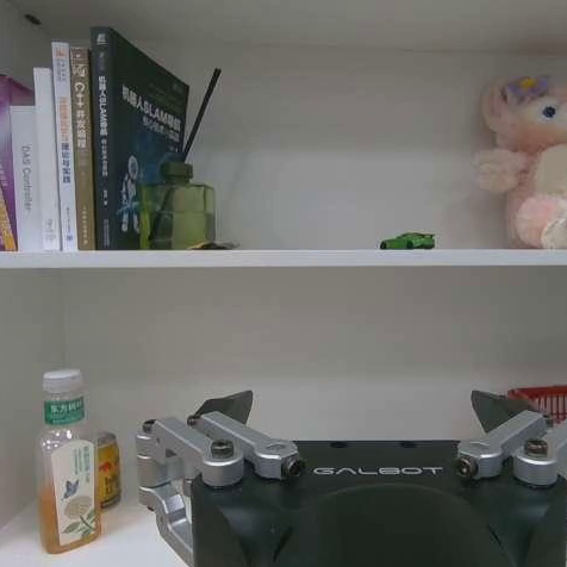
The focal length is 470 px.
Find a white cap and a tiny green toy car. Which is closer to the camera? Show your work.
White cap: pixel (63, 380), depth ≈ 54.2 cm
Tiny green toy car: pixel (410, 241), depth ≈ 61.9 cm
Depths: 54.2 < 61.9
Answer: white cap
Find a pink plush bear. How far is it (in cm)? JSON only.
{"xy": [553, 175], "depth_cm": 66.1}
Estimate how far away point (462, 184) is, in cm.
77.4
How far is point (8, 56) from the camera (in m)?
0.612
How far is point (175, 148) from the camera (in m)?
0.710
